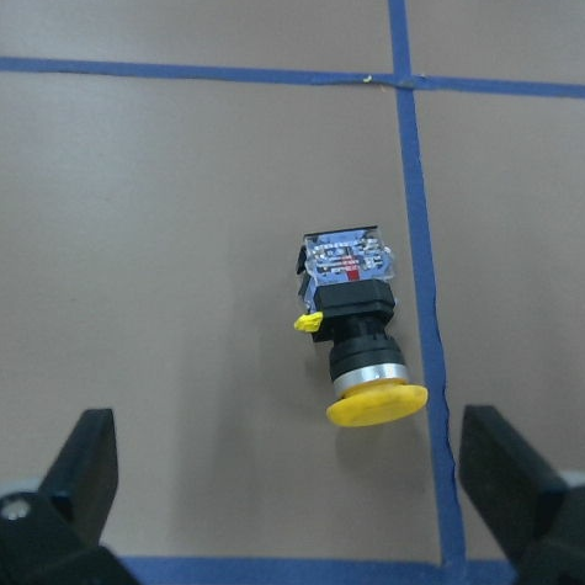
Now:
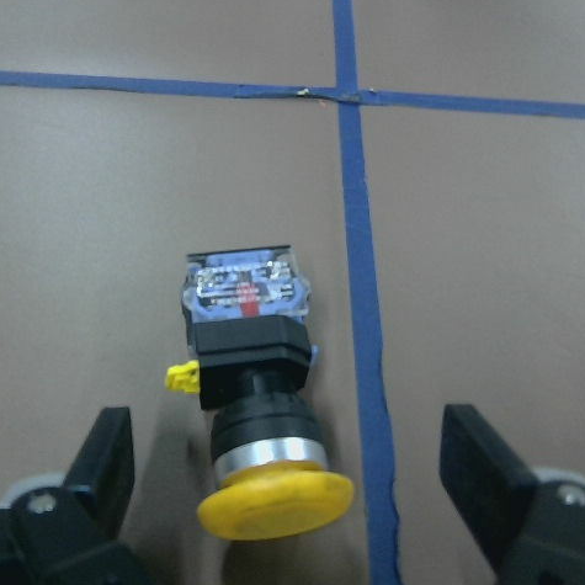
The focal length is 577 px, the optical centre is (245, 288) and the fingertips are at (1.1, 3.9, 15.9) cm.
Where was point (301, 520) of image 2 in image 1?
[394, 413]
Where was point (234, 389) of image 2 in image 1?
[345, 331]
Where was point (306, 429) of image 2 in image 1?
[395, 357]
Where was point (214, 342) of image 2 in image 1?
[332, 300]
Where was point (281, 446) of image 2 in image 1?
[381, 369]
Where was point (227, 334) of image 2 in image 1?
[340, 294]
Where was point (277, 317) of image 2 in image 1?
[372, 280]
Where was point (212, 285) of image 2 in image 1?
[324, 257]
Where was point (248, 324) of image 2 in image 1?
[353, 286]
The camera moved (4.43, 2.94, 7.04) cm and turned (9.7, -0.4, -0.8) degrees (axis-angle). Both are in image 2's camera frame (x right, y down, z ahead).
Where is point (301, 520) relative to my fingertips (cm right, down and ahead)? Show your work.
Same point in image 1: (394, 413)
Lens distortion: small
With the camera's turn undone = (394, 413) rotated by (-9.7, 0.4, 0.8) degrees = (404, 523)
Parallax in x = 404 - 301 = 103 px
Pixels from centre = 404 - 245 = 159 px
Depth = (focal length * move right - pixels from centre * move ahead) / parallax = (577 * 4.43 - 159 * 7.04) / 103 = (2556.11 - 1119.36) / 103 = 1436.75 / 103 = 13.9 cm
Right of the camera = (x - centre x) * depth / focal length = (301 - 245) * 13.9 / 577 = 1.3 cm
Down from the camera = (y - centre y) * depth / focal length = (520 - 288) * 13.9 / 577 = 5.6 cm
From the fingertips = (right, down, depth) - fingertips = (1.3, 5.6, 13.9) - (1.1, 3.9, 15.9) = (0.2, 1.7, -2.0) cm
Between the fingers? maybe
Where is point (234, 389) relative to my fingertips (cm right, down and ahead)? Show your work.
Same point in image 1: (345, 331)
Lens distortion: small
With the camera's turn undone = (345, 331) rotated by (-9.7, 0.4, 0.8) degrees = (351, 433)
Parallax in x = 351 - 234 = 117 px
Pixels from centre = 351 - 245 = 106 px
Depth = (focal length * move right - pixels from centre * move ahead) / parallax = (577 * 4.43 - 106 * 7.04) / 117 = (2556.11 - 746.24) / 117 = 1809.87 / 117 = 15.5 cm
Right of the camera = (x - centre x) * depth / focal length = (234 - 245) * 15.5 / 577 = -0.3 cm
Down from the camera = (y - centre y) * depth / focal length = (389 - 288) * 15.5 / 577 = 2.7 cm
From the fingertips = (right, down, depth) - fingertips = (-0.3, 2.7, 15.5) - (1.1, 3.9, 15.9) = (-1.4, -1.2, -0.4) cm
Between the fingers? maybe
